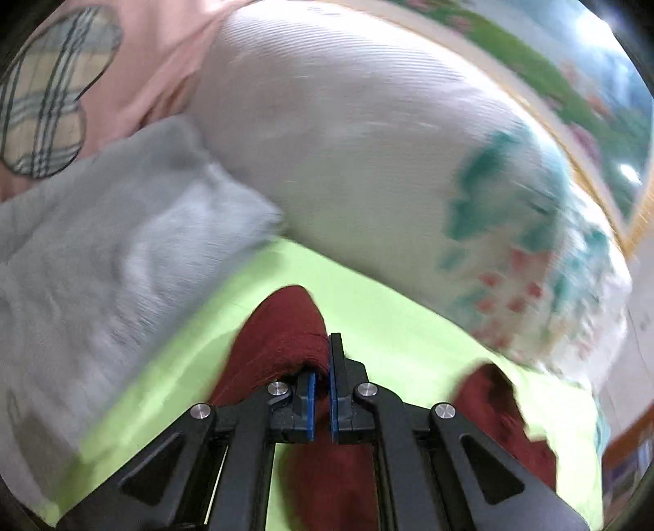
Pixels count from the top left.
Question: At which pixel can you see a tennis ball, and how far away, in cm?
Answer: This image doesn't seem to have a tennis ball in it.

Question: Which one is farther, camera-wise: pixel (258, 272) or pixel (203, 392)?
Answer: pixel (258, 272)

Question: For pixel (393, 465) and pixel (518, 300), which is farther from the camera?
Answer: pixel (518, 300)

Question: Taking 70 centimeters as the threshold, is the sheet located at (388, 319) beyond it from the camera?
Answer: nope

